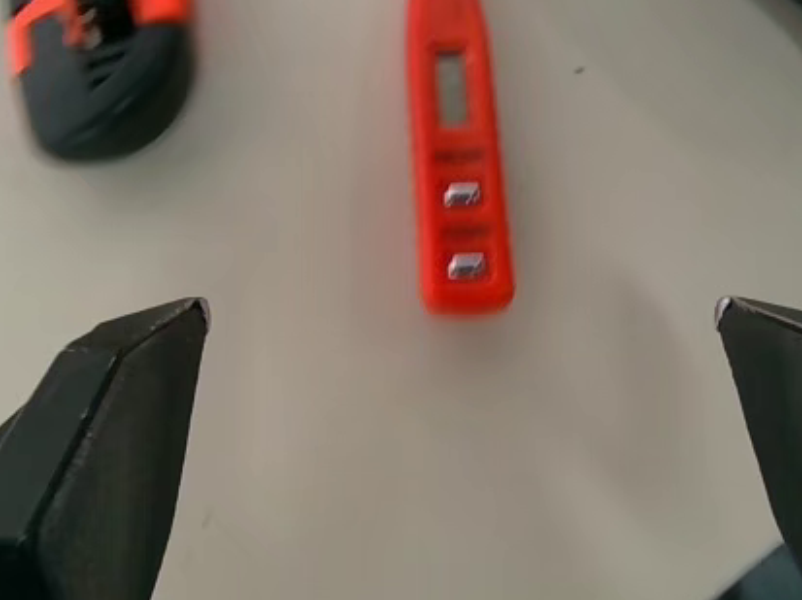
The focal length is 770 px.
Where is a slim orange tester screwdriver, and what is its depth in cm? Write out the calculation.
Location: (457, 166)
Endpoints: (409, 68), (489, 63)
Span in pixels = sqrt((489 - 409)^2 + (68 - 63)^2) = 80 px
Actual span: about 1.6 cm
Distance from the camera = focal length * actual span / span in pixels = 770 * 1.6 / 80 = 15.4 cm
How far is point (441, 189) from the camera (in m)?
0.14
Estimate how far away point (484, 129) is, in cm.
14.7
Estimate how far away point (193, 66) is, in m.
0.17
